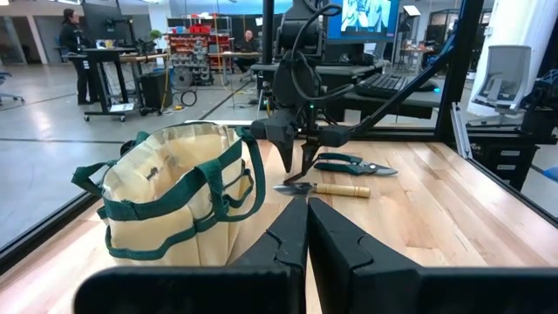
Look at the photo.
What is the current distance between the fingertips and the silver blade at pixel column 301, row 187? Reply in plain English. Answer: Distance from the fingertips to the silver blade at pixel column 301, row 187: 41.4 cm.
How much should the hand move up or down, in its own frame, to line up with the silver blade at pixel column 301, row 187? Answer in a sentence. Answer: For the arm to point straight at the silver blade at pixel column 301, row 187, its up/down shift in the gripper frame is 17.2 cm down.
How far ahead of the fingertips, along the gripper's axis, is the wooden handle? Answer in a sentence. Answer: The along-axis distance from the fingertips to the wooden handle works out to 35.8 cm.
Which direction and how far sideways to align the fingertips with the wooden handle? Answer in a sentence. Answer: The left-right offset of the wooden handle with respect to the end effector is 6.8 cm to the right.
